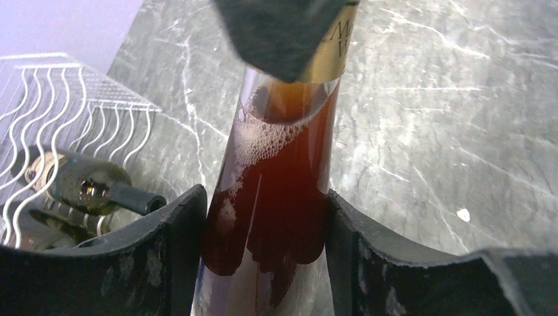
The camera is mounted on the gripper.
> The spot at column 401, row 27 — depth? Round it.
31 cm.
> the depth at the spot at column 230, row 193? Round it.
11 cm.
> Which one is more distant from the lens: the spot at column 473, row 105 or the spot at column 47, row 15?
The spot at column 47, row 15.
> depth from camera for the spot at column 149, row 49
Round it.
53 cm.
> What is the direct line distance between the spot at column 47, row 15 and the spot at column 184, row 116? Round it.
31 cm.
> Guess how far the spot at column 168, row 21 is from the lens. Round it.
53 cm.
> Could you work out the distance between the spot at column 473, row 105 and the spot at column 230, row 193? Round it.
25 cm.
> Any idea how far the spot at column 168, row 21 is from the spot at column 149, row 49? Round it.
6 cm.
